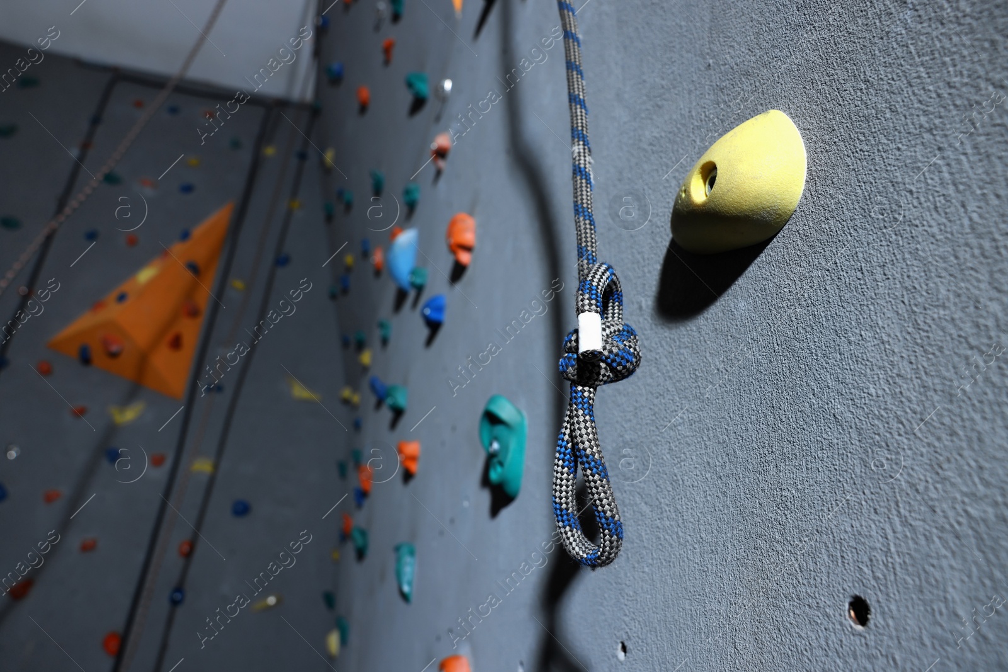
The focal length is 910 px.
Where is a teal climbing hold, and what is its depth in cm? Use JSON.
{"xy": [504, 443], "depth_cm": 77.5}
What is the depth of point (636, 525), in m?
0.592
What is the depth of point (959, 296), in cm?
41.3
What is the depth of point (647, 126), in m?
0.613
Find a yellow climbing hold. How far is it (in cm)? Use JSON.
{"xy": [742, 186], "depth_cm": 48.9}
